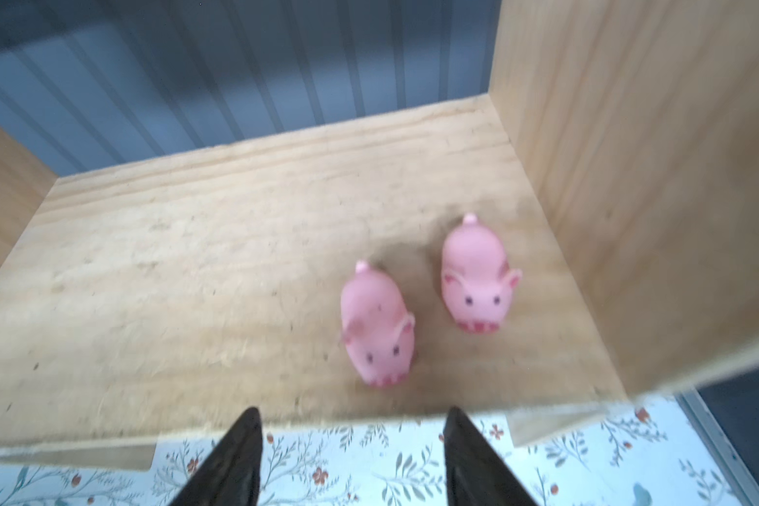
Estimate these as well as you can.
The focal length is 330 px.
Prompt: How far are the fingers' ends from the pink pig near <479, 278>?
Response: ~8 cm

